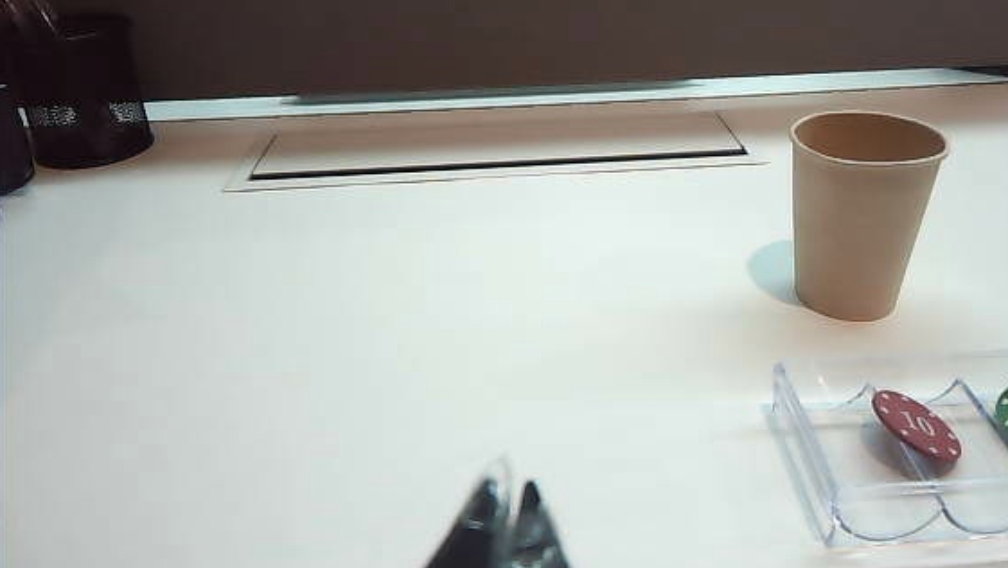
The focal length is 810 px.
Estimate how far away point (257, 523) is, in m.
0.305
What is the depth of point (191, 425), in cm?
35.5
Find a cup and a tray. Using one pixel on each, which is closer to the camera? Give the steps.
Cup: pixel (866, 166), depth ≈ 37.6 cm
Tray: pixel (870, 491), depth ≈ 31.5 cm
Depths: 31.5 < 37.6
Closer: tray
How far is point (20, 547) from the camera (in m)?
0.295
